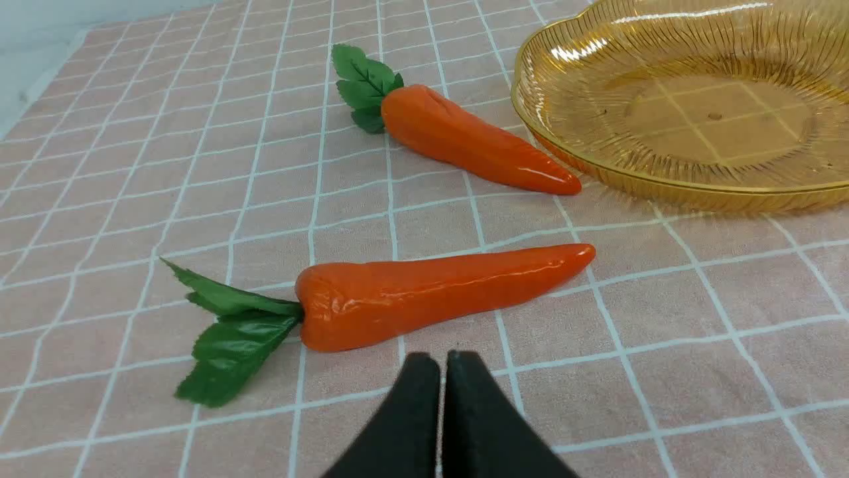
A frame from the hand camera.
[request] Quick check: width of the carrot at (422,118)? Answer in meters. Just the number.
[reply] 0.034
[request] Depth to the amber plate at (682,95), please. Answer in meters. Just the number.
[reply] 0.398
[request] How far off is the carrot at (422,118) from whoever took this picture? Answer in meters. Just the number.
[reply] 0.364
